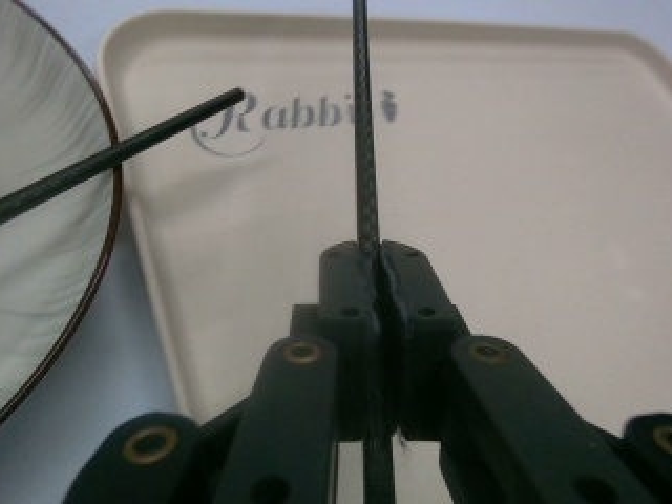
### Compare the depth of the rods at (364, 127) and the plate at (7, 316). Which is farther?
the rods

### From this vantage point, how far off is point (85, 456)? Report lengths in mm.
119 mm

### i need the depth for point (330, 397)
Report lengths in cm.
6.2 cm

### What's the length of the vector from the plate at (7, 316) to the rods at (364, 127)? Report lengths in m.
0.115 m

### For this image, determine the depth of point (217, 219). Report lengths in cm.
16.1 cm

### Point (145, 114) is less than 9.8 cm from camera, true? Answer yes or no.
no

